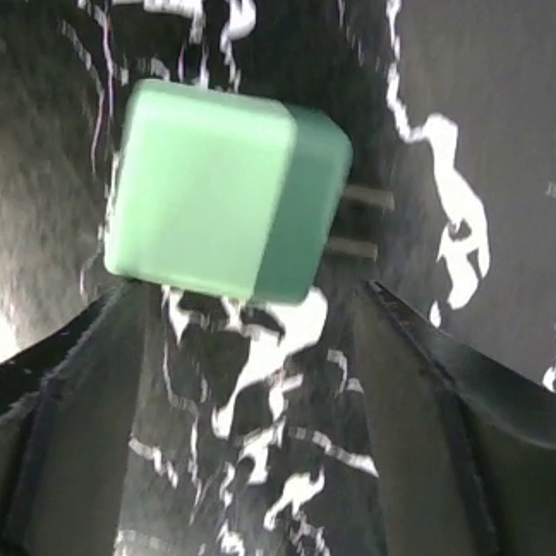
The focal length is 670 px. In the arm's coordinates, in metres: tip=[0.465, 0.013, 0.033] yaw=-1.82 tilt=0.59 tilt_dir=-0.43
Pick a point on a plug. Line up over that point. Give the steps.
Plug: at (223, 191)
Going straight down, the gripper lands at: (247, 297)
Offset right in the image ≈ -0.005 m
Offset up in the image ≈ 0.028 m
Image right, in the arm's axes = (cos(yaw), sin(yaw)) = (cos(-1.82), sin(-1.82)) = (-0.247, -0.969)
Image up, in the arm's axes = (-sin(yaw), cos(yaw)) = (0.969, -0.247)
Move = offset right * image right + offset up * image up = -0.005 * (-0.247, -0.969) + 0.028 * (0.969, -0.247) = (0.028, -0.002) m
Goal = tip + move = (0.465, 0.013) + (0.028, -0.002) = (0.493, 0.011) m
Length of the move = sqrt(0.028^2 + (-0.002)^2) = 0.028 m
Already lined up (within 0.02 m)? 0.028 >= 0.02, so no
